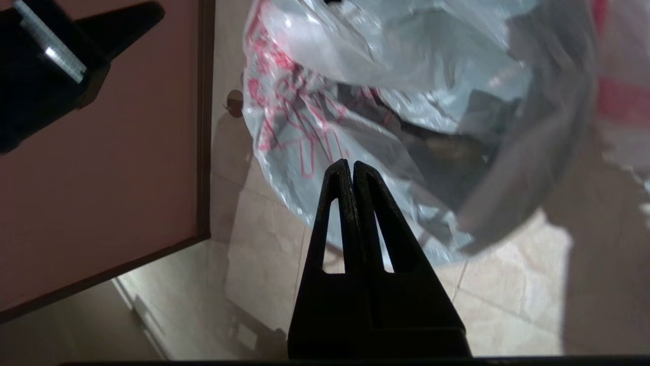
Prompt: Tell me the distance from the camera to point <461, 282>. Tell me briefly.
Response: About 50.0 cm.

Prompt: whats closer to the camera point <573, 316> or point <198, 305>
Answer in a sentence.
Response: Point <573, 316> is closer to the camera.

Prompt: Measure how far point <618, 35> and point <461, 282> are from each other. Tell me briefly.
Response: 36.0 cm

Prompt: how far away is point <280, 317> from the camera in this shot
Tell me briefly.
Response: 77.9 cm, roughly.

Prompt: For this image, determine the depth of point <647, 109>. Tell me briefly.
Response: Roughly 33.8 cm from the viewpoint.

Prompt: For my depth test, please say which of point <618, 35> and point <214, 218> is the farther object. Tell me briefly.
Response: Probably point <214, 218>.

